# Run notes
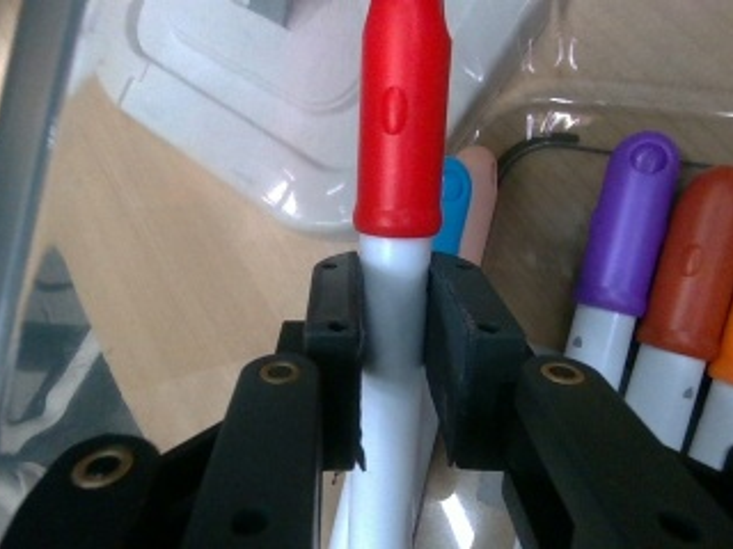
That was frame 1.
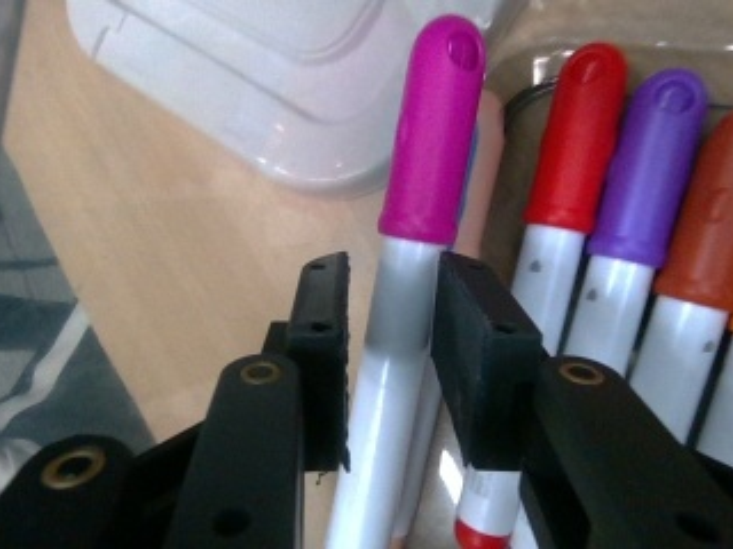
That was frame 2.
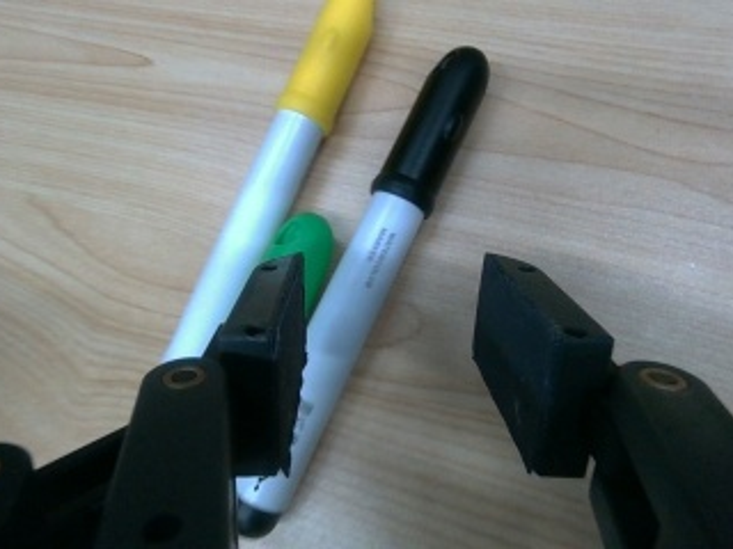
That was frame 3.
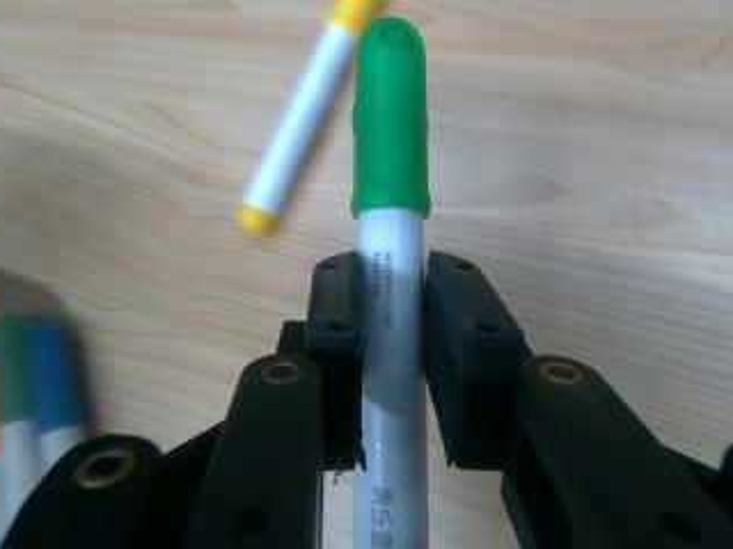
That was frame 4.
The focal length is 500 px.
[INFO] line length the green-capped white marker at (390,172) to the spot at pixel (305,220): 10.1 cm
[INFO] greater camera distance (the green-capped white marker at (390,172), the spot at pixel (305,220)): the spot at pixel (305,220)
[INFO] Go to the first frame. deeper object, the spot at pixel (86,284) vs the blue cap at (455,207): the spot at pixel (86,284)
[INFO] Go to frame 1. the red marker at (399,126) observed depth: 9.0 cm
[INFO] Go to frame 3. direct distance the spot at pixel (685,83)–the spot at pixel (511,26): 4.8 cm
